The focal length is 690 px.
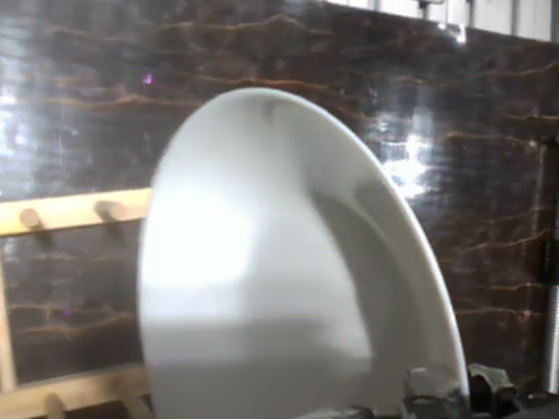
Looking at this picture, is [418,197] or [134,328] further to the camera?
[418,197]

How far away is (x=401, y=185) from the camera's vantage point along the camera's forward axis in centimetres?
54.8

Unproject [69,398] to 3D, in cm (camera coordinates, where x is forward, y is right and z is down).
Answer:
(44.7, -13.2, 11.9)

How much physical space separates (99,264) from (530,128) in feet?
1.234

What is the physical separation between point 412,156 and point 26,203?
287mm

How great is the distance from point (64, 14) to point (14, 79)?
0.177 feet

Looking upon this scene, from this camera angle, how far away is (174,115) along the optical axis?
0.489 metres

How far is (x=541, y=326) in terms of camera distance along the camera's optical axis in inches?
23.27

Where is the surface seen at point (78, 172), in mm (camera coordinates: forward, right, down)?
(466, -131, -24)

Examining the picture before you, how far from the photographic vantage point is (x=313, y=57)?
525 millimetres

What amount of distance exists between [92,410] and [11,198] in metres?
0.147

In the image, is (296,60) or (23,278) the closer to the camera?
(23,278)

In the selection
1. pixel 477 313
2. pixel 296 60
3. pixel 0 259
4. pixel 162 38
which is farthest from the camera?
pixel 477 313

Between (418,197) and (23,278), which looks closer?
(23,278)

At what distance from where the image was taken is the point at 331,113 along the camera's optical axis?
53.0cm

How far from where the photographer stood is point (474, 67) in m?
0.574

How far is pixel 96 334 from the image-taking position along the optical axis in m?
0.467

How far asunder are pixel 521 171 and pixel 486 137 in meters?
0.046

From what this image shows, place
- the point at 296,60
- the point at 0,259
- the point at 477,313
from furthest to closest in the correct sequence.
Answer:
the point at 477,313 > the point at 296,60 > the point at 0,259

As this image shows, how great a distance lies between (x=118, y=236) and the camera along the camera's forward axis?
473 millimetres

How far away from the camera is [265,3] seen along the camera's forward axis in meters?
0.514

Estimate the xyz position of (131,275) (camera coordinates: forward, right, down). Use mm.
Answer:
(474, -99, 44)

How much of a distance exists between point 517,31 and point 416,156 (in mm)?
152
